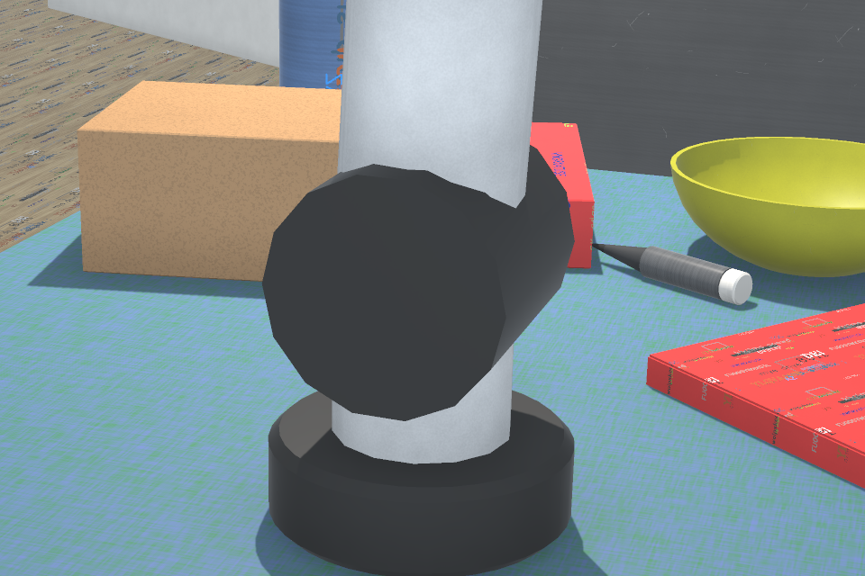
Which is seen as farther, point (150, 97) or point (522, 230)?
point (150, 97)

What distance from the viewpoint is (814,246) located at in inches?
35.71

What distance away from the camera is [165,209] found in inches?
35.85

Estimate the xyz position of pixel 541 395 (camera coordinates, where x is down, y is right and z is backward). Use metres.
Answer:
(0.048, 0.048, -0.774)

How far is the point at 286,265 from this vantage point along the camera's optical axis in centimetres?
59.1

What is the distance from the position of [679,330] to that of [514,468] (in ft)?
0.88

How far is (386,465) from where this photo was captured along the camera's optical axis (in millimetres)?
613

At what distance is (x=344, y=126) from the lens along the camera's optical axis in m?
0.60

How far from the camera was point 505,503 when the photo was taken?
603 mm

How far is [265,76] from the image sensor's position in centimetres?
478.8

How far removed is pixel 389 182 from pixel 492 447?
0.374ft

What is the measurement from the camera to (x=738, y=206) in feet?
2.99

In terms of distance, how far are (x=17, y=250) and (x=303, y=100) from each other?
0.590 ft

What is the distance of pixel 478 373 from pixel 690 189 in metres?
0.39

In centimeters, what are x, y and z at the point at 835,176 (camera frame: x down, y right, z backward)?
(-6.6, 24.1, -103.4)

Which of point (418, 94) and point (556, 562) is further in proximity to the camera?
point (556, 562)

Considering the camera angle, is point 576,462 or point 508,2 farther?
point 576,462
